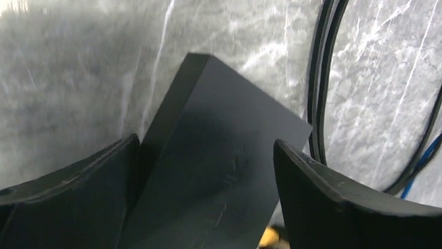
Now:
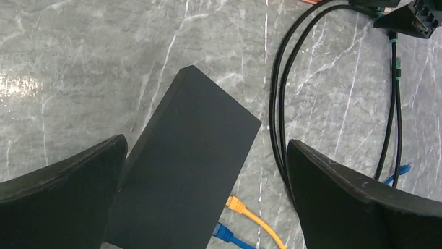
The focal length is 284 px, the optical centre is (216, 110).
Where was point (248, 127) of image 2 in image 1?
[295, 136]
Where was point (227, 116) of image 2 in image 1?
[267, 129]
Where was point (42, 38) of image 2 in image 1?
out of view
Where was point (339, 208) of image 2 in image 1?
on the gripper
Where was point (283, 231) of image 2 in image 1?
hidden
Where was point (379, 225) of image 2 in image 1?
on the gripper
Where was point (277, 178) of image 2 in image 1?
hidden
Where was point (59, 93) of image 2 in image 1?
out of view
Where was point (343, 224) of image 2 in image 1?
on the gripper
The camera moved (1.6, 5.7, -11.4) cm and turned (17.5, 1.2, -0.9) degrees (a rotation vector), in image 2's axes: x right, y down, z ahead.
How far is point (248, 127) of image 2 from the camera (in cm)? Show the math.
In image 1: (295, 136)
Lens distortion: small
Corrected for the turn = (295, 136) rotated by (-17.5, -1.2, 0.9) degrees = (293, 230)
Disparity in y = 230 − 127 = 103 px
Pixels from centre = 230 − 110 = 120 px
Depth = (focal length × move down − pixels from centre × move ahead) ÷ disparity = (284 × 5.7 − 120 × (-11.4)) ÷ 103 = (1618.8 − (-1368)) ÷ 103 = 2986.8 ÷ 103 = 29.0 cm
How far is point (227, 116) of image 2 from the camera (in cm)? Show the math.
In image 1: (267, 129)
Lens distortion: small
Corrected for the turn = (267, 129) rotated by (-17.5, -1.2, 0.9) degrees = (263, 221)
Disparity in y = 221 − 116 = 105 px
Pixels from centre = 221 − 110 = 111 px
Depth = (focal length × move down − pixels from centre × move ahead) ÷ disparity = (284 × 5.7 − 111 × (-11.4)) ÷ 105 = (1618.8 − (-1265.4)) ÷ 105 = 2884.2 ÷ 105 = 27.5 cm
